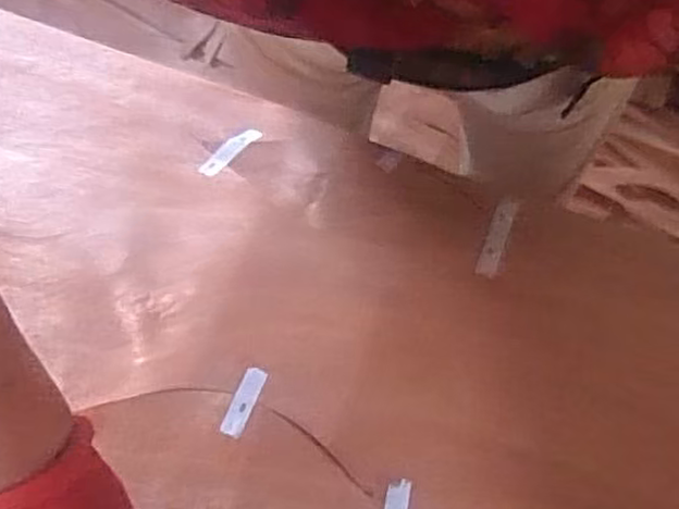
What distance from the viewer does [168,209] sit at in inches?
20.67

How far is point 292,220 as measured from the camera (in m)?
0.516

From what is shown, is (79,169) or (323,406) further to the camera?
(79,169)

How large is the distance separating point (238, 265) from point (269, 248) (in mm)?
24

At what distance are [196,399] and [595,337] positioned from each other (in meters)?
0.265

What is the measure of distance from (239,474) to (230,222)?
0.554ft

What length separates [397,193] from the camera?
0.531 meters

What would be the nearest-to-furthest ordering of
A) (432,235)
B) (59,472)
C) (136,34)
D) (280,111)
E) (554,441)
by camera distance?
1. (59,472)
2. (554,441)
3. (432,235)
4. (280,111)
5. (136,34)

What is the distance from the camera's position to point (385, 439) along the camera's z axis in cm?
45.3

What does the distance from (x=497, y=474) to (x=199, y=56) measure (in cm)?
126.7

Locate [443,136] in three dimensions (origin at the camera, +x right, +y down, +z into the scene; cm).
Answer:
(19.6, -22.3, 139.6)

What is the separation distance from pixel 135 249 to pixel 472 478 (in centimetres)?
26.7

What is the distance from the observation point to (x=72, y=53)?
59.5 centimetres

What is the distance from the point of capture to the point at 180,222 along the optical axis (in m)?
0.518

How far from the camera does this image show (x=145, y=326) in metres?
0.483

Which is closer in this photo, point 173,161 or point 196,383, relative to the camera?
point 196,383

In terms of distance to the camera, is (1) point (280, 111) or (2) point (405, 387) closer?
(2) point (405, 387)

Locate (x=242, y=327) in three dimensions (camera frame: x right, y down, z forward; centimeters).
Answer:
(-6.2, 4.7, 48.1)

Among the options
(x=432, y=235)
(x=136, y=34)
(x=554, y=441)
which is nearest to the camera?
(x=554, y=441)

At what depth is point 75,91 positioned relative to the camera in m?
0.576

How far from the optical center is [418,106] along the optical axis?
141.6 cm

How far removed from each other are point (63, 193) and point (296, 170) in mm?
164

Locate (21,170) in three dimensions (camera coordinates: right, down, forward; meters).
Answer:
(-0.225, -0.060, 0.539)
